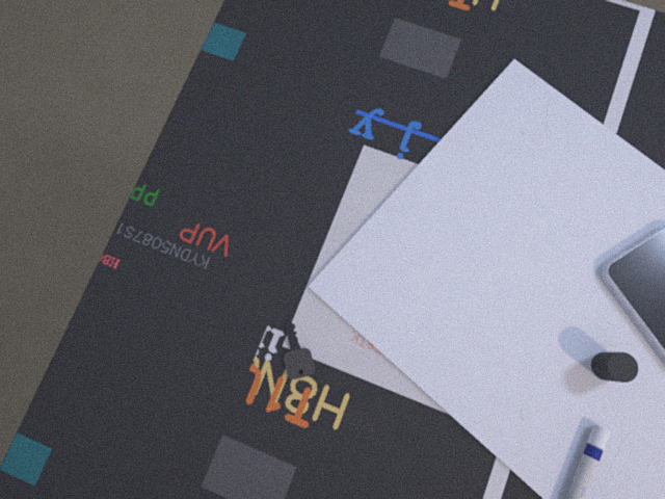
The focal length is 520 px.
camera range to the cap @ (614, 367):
0.364 metres.
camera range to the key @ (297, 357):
0.401 metres.
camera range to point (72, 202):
1.121 metres.
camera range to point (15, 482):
0.395 metres.
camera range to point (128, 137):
1.144 metres.
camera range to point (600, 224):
0.411 metres.
